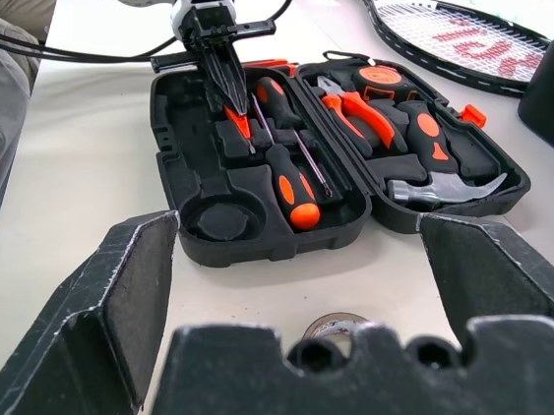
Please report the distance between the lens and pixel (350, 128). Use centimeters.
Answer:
I'd estimate 34.5 cm.
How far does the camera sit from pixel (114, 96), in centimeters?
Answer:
Approximately 40.7 cm.
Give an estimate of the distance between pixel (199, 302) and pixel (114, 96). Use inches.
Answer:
My estimate is 10.7 in.
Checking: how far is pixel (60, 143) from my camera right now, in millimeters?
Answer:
343 mm, roughly.
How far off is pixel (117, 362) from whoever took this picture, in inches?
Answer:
Around 2.5 in.
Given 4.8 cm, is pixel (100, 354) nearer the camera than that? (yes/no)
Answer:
No
